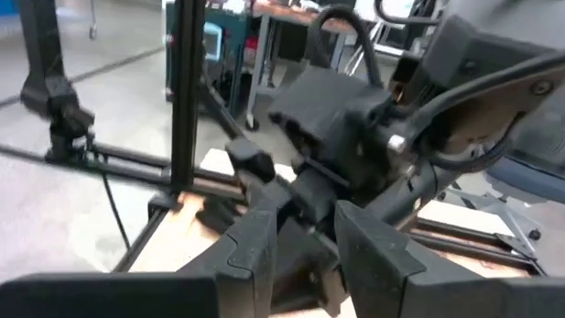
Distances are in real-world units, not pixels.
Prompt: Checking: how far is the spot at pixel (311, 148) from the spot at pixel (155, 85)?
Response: 3129 mm.

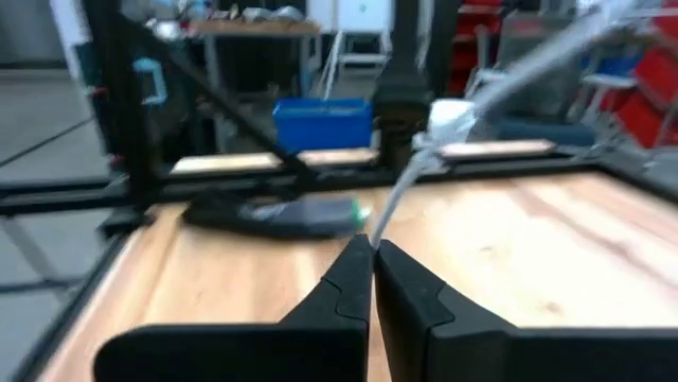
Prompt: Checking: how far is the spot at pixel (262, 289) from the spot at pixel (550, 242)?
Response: 327 mm.

